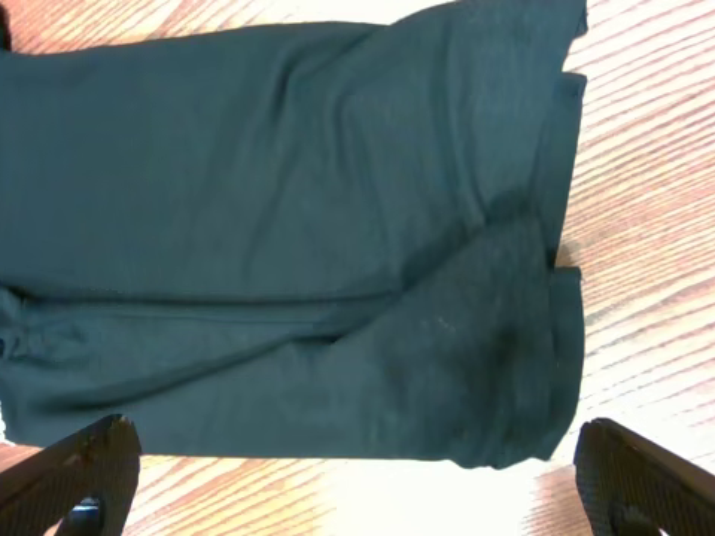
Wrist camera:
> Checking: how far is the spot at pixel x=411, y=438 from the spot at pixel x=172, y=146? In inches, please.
10.1 in.
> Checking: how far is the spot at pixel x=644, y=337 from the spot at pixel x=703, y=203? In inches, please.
3.2 in.
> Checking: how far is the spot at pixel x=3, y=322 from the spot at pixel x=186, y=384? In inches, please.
6.3 in.
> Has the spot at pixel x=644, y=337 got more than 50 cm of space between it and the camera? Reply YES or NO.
NO.
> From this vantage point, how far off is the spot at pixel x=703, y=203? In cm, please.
26.2 cm.
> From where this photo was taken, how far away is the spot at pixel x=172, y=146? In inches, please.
12.9 in.
